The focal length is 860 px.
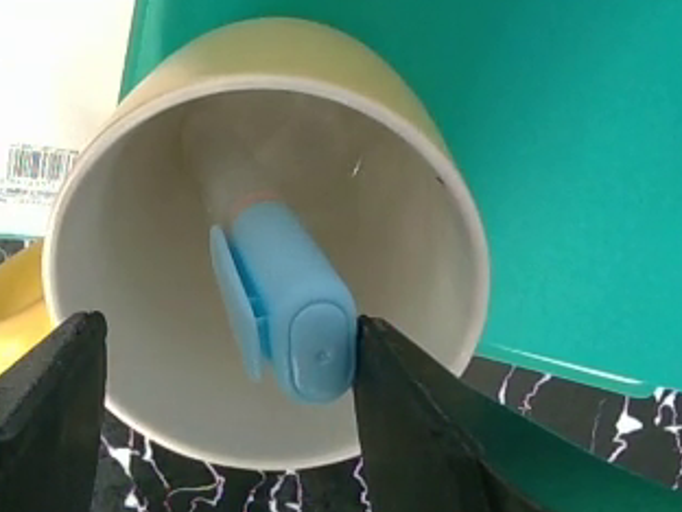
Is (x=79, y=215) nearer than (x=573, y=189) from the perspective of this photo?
Yes

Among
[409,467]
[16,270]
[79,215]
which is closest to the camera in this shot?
[409,467]

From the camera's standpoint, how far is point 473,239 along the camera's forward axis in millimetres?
149

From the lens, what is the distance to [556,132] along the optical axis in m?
0.250

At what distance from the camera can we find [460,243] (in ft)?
0.517

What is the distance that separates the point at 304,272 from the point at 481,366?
0.528 ft

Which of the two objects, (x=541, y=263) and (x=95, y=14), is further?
(x=541, y=263)

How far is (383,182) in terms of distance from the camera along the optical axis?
21.6 cm

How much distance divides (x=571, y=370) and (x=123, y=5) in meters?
0.178

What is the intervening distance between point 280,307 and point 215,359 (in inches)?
2.10

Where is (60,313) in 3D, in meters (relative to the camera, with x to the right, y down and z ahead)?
(-0.051, 0.011, 0.153)

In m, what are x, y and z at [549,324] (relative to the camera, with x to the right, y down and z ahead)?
(0.064, 0.021, 0.277)

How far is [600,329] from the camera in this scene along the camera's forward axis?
278 millimetres

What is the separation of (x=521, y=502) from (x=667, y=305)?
0.219 metres

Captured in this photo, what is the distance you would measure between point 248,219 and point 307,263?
21mm

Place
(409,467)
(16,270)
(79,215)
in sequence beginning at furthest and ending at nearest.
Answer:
(16,270)
(79,215)
(409,467)

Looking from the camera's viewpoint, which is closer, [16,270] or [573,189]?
[16,270]

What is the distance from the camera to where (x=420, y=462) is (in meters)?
0.098

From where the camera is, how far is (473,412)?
10.2cm

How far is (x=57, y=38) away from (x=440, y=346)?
141mm

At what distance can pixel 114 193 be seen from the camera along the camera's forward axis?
6.93 inches

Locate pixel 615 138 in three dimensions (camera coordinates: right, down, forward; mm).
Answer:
(77, -33, 251)

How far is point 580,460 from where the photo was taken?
0.090 m
